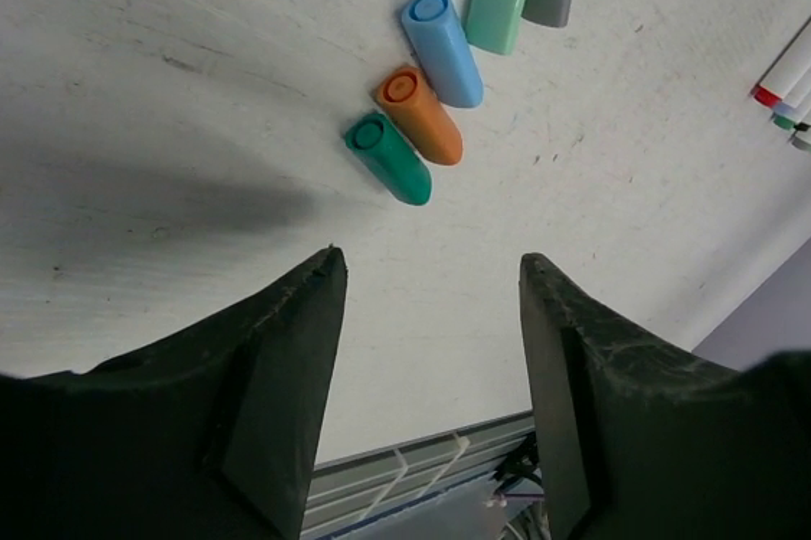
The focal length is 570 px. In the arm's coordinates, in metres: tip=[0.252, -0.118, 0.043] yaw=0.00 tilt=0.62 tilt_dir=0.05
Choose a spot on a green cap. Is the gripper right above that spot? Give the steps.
Green cap: at (372, 137)
Going straight down, the gripper lands at: (372, 193)
Offset right in the image ≈ 0.000 m
Offset up in the image ≈ 0.028 m
Image right, in the arm's axes = (cos(yaw), sin(yaw)) = (cos(0.00), sin(0.00)) = (1.000, 0.000)
Image up, in the arm's axes = (-sin(yaw), cos(yaw)) = (0.000, 1.000)
Move = offset right × image right + offset up × image up = 0.000 × (1.000, 0.000) + 0.028 × (0.000, 1.000) = (0.000, 0.028) m
Target = tip + move = (0.252, -0.118) + (0.000, 0.028) = (0.252, -0.090) m
Length of the move = √(0.000² + 0.028²) = 0.028 m
Lined up (within 0.02 m)? 0.028 ≥ 0.02, so no
